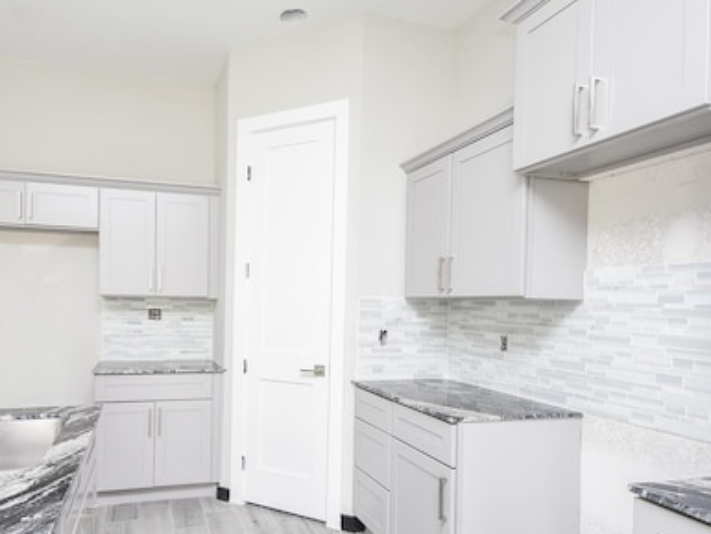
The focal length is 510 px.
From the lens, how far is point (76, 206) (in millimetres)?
3251

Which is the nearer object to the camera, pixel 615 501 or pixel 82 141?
pixel 615 501

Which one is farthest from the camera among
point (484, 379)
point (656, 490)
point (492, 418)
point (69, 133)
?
point (69, 133)

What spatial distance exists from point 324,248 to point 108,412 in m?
1.76

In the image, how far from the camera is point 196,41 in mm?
3396

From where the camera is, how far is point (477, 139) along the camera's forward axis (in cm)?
261

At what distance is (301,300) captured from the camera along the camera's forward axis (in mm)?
3164

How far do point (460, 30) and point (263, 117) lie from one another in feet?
4.39

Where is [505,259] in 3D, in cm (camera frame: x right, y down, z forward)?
(65, -2, 242)

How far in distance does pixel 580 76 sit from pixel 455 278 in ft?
3.45

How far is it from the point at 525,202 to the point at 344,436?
1.64 metres

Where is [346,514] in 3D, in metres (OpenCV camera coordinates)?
(-0.06, 1.48, 2.93)

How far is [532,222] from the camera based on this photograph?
7.70 ft

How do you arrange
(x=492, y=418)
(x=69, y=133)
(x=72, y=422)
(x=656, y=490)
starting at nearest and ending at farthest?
1. (x=656, y=490)
2. (x=72, y=422)
3. (x=492, y=418)
4. (x=69, y=133)

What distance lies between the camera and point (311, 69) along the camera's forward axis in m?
3.30

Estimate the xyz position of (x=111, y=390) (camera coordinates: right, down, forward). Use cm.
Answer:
(-160, 81, 309)

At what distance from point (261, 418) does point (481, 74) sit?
2.48 metres

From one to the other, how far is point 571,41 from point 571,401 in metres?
1.47

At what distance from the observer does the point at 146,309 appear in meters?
3.63

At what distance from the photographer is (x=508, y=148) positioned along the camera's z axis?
2.41 metres

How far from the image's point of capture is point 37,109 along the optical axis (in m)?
3.54

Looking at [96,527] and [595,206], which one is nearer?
[96,527]
